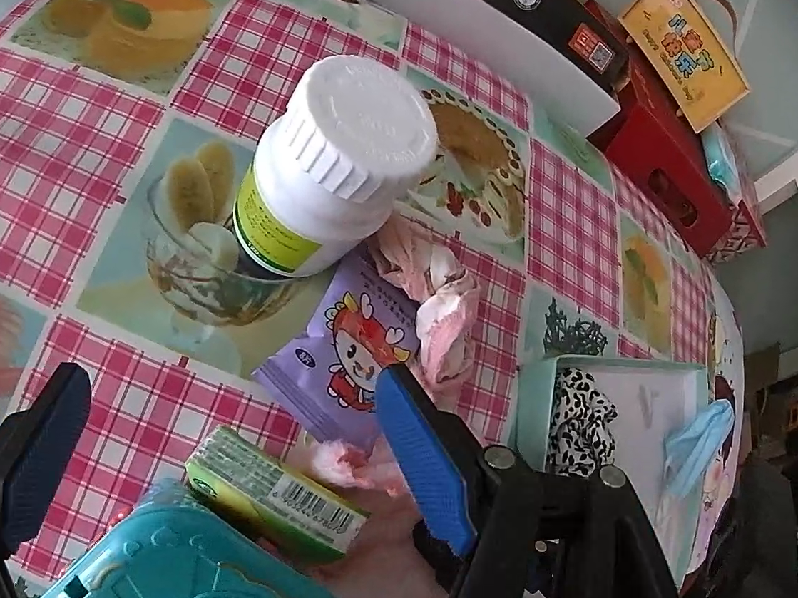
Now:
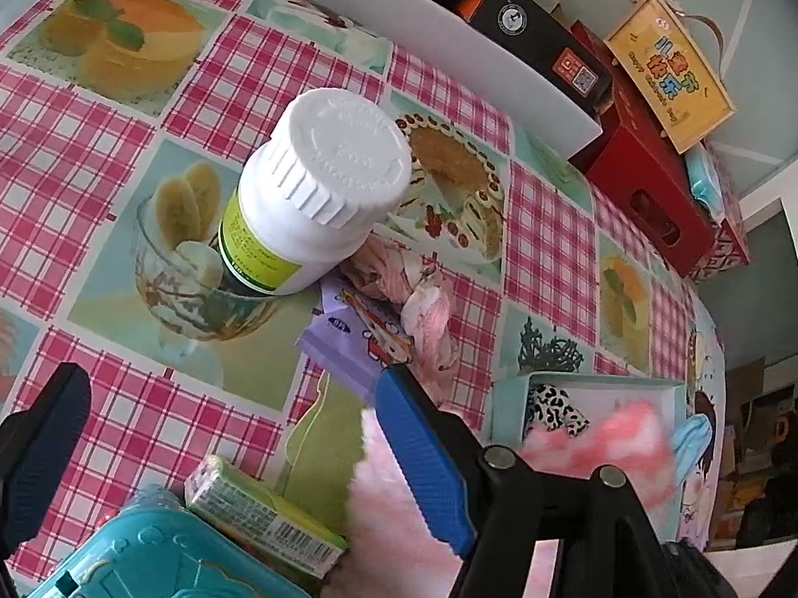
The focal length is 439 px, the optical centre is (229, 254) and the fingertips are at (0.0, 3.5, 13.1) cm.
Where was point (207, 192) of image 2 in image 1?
[219, 172]
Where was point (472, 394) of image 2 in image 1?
[497, 379]
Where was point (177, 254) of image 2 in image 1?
[190, 237]
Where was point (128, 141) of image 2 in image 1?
[136, 121]
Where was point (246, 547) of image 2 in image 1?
[267, 545]
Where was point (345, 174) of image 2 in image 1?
[368, 143]
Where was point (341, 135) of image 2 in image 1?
[361, 103]
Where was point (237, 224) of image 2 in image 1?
[253, 203]
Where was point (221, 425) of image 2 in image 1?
[239, 415]
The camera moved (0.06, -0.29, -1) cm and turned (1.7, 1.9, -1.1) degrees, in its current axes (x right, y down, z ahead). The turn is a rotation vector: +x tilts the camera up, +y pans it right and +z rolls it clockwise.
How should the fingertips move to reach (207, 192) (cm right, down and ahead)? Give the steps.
In image 1: (219, 172)
Lens distortion: small
With the camera's turn undone = (219, 172) rotated by (-1.7, -1.9, 1.1) degrees = (206, 185)
Shift in y = 185 - 192 = -7 px, too small to triangulate
Depth ≈ 23.8 cm
Right of the camera = (x - centre x) × depth / focal length = (207 - 229) × 23.8 / 439 = -1.2 cm
Down from the camera = (y - centre y) × depth / focal length = (192 - 254) × 23.8 / 439 = -3.4 cm
Offset = (right, down, depth) - fingertips = (-1.2, -3.4, 23.8) - (0.0, 3.5, 13.1) = (-1.2, -6.9, 10.7) cm
Would the fingertips close on that exact spot? no
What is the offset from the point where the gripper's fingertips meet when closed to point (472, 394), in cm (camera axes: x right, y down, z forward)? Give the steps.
In image 1: (497, 379)
Lens distortion: too large to triangulate
Depth ≈ 22.5 cm
Right of the camera ≈ 14.6 cm
Down from the camera ≈ 8.4 cm
Offset = (right, down, depth) - fingertips = (14.6, 8.4, 22.5) - (0.0, 3.5, 13.1) = (14.6, 4.9, 9.4) cm
Would the fingertips close on that exact spot? no
